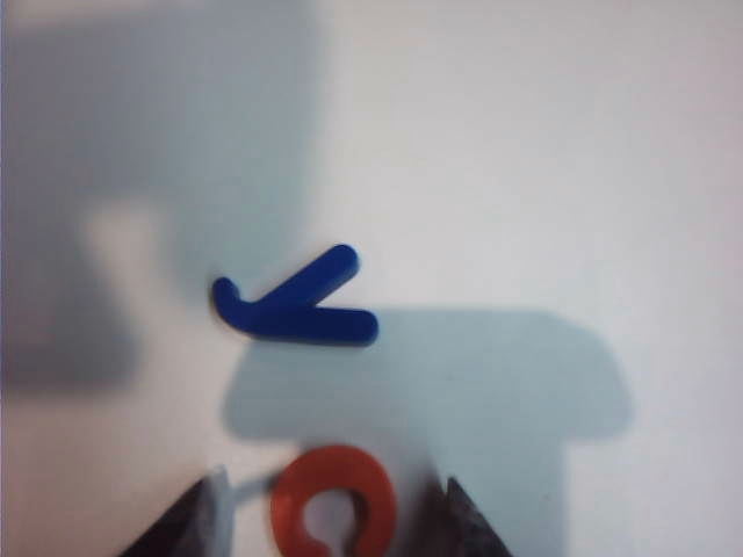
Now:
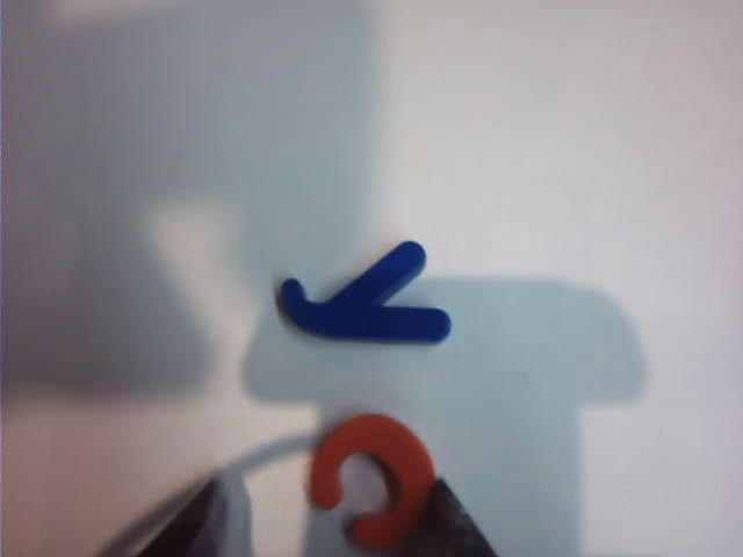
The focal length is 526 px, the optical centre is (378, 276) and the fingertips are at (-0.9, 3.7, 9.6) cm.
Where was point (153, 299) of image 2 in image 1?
[84, 297]
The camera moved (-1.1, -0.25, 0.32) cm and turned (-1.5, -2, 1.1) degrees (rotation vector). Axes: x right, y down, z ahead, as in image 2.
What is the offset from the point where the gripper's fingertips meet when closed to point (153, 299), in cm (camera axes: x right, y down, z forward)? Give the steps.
Match in image 1: (84, 297)
Lens distortion: small
Without the rotation = (84, 297) rotated by (1.5, 2, -1.1) degrees = (108, 288)
Parallax in x = 108 - 153 = -45 px
Pixels from centre = 108 - 378 = -270 px
Depth = (focal length * move right - pixels from centre * move ahead) / parallax = (526 * (-1.1) - (-270) * 0.32) / (-45) = (-578.6 - (-86.4)) / (-45) = -492.2 / (-45) = 10.9 cm
Right of the camera = (x - centre x) * depth / focal length = (153 - 378) * 10.9 / 526 = -4.7 cm
Down from the camera = (y - centre y) * depth / focal length = (299 - 276) * 10.9 / 526 = 0.5 cm
Offset = (right, down, depth) - fingertips = (-4.7, 0.5, 10.9) - (-0.9, 3.7, 9.6) = (-3.8, -3.2, 1.3) cm
If I closed now, would that point be between the fingertips? no
